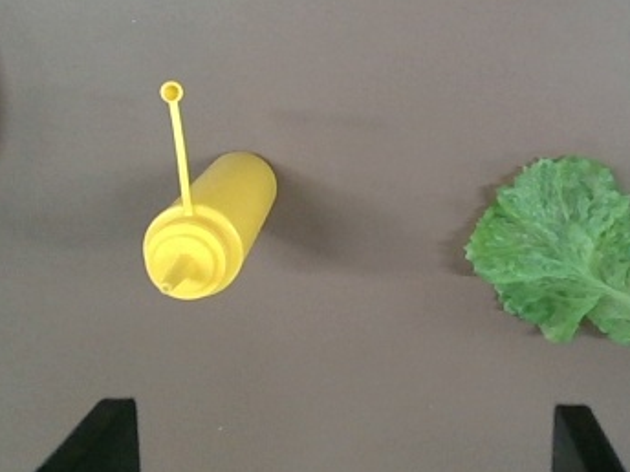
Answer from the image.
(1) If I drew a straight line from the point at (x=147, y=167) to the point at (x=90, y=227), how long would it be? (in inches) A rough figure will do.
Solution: 2 inches
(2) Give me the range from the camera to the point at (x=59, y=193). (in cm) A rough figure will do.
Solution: 50 centimeters
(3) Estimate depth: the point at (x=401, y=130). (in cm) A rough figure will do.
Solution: 46 centimeters
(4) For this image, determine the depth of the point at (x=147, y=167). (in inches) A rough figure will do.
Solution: 19 inches
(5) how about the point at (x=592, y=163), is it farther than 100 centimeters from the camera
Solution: No
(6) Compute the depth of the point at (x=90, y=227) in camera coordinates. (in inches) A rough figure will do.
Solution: 20 inches
